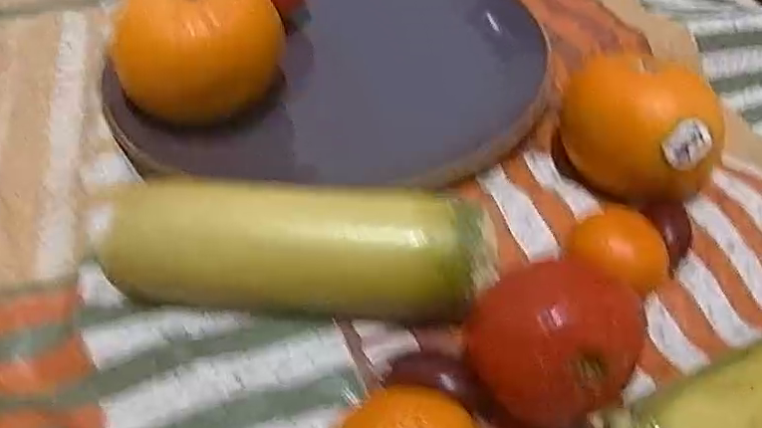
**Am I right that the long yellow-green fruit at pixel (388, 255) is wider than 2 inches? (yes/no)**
no

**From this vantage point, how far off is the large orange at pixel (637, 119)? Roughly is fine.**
7 inches

